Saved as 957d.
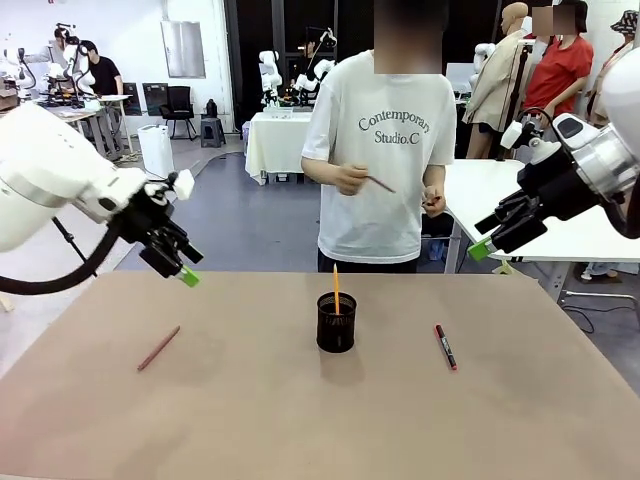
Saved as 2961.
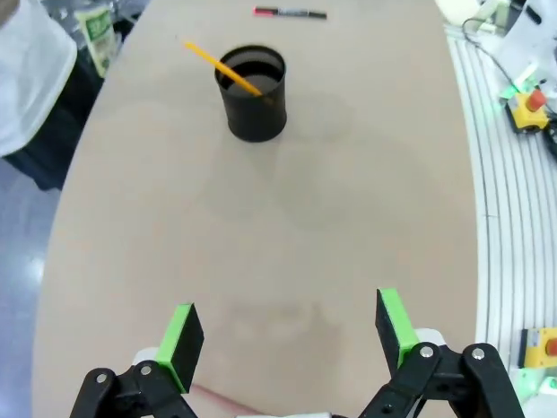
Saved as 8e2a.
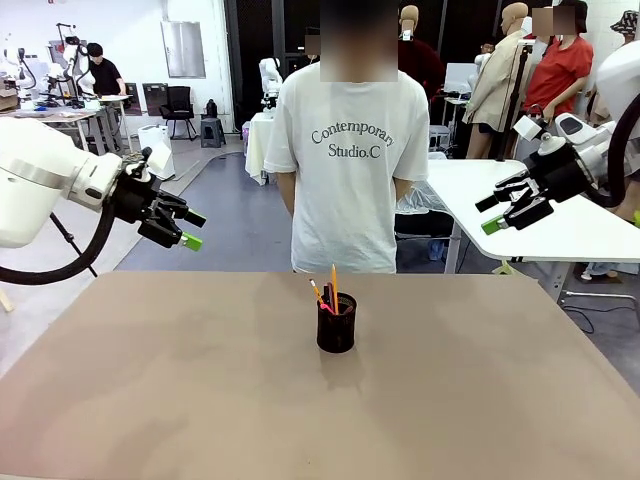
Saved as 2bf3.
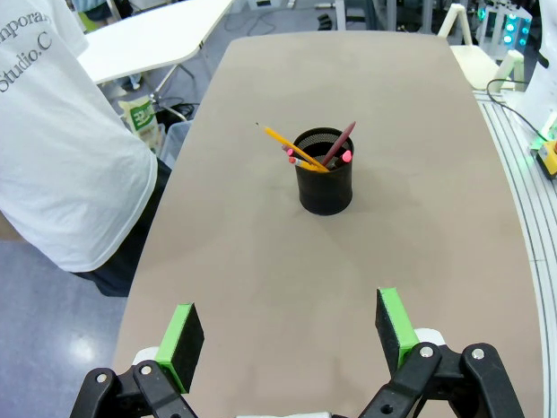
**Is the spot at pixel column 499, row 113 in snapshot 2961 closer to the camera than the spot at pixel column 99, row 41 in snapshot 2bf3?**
Yes

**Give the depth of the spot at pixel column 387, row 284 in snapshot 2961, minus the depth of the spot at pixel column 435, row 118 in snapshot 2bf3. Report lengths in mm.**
-188 mm

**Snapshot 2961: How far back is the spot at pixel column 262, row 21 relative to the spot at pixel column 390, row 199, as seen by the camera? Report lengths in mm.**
107 mm

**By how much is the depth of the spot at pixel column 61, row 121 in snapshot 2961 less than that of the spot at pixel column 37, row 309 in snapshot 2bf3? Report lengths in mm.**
997 mm

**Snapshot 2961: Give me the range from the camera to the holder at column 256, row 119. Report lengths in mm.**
385 mm

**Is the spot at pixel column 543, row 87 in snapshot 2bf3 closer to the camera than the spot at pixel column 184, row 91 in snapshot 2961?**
No

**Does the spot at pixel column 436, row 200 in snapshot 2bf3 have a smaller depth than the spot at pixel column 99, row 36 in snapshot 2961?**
Yes

